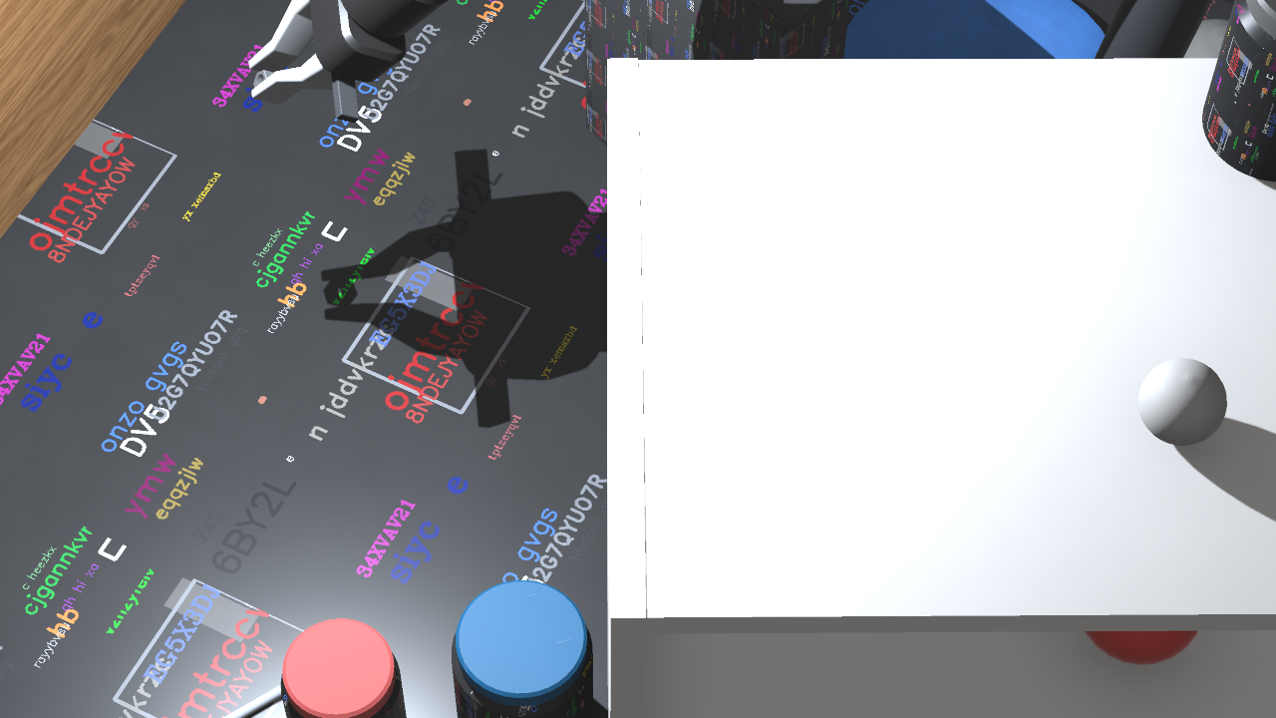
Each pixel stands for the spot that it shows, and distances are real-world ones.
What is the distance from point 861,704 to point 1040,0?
803mm

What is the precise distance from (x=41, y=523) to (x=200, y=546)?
0.349 feet

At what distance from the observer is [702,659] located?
4.534ft

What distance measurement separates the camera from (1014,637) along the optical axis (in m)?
1.390

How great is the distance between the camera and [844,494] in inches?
49.41

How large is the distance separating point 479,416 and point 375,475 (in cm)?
8.2

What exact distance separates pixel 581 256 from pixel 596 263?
0.039 feet

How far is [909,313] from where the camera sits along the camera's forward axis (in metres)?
1.309

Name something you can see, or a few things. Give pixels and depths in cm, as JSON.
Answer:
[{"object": "jar", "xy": [522, 655], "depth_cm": 161.5}]

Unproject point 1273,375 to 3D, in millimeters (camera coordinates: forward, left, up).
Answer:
(1292, -297, -8)

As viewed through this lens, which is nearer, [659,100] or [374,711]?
[659,100]

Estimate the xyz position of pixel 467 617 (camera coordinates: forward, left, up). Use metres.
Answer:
(1.628, 0.101, -0.152)

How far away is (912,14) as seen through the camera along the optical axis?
2.019 m

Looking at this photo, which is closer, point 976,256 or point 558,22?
point 976,256

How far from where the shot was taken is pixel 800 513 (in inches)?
49.19

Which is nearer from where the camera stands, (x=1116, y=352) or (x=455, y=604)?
(x=1116, y=352)

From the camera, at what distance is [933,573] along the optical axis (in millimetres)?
1233

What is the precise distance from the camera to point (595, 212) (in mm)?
1934
